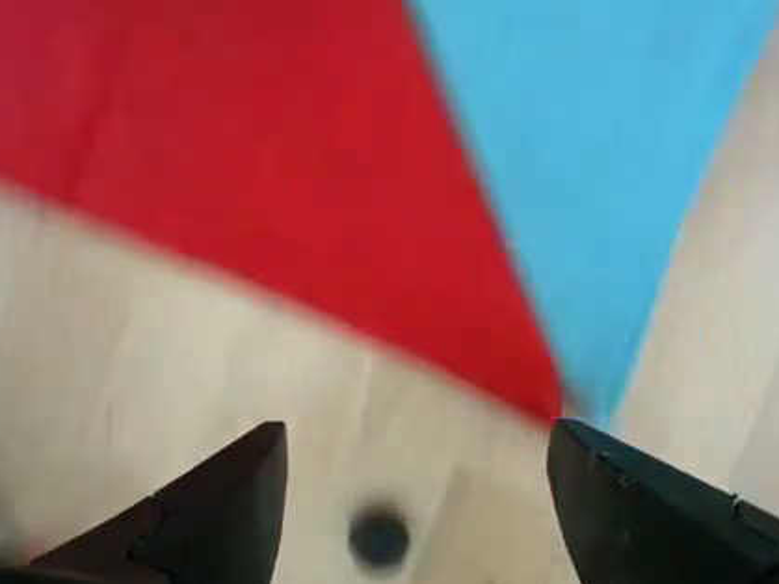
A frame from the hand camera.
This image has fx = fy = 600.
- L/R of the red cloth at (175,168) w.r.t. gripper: Left.
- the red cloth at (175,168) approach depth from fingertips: 5.7 inches.
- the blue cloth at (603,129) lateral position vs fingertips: Right: 3.3 inches.
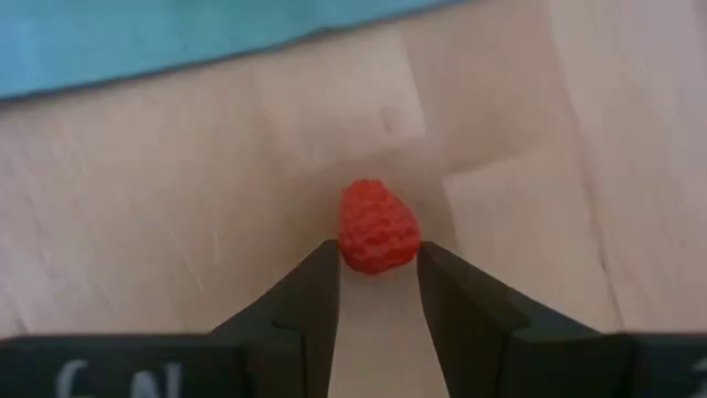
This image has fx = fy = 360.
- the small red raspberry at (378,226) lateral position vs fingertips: Left: 0.1 inches.
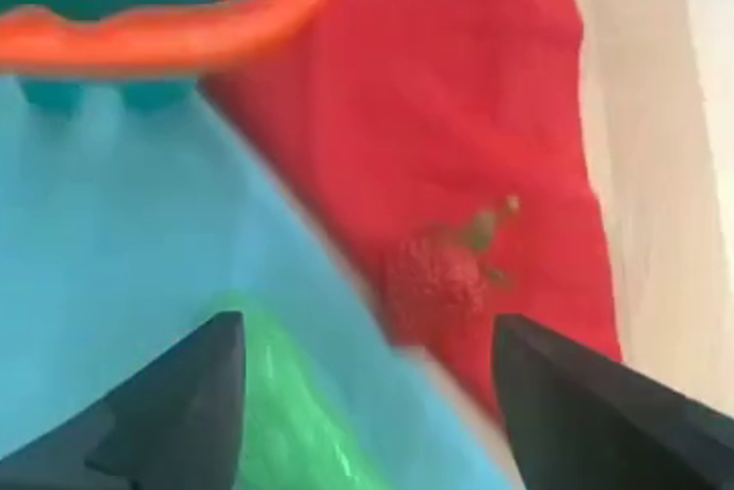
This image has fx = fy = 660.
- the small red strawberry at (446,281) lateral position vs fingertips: Right: 1.3 inches.
